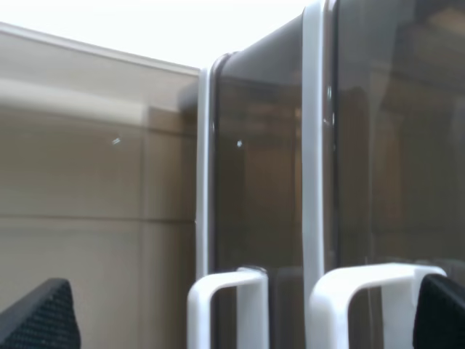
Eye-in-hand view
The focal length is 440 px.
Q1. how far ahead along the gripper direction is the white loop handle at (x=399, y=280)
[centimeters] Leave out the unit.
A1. 1.6

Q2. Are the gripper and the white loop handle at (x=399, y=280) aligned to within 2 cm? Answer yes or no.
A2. no

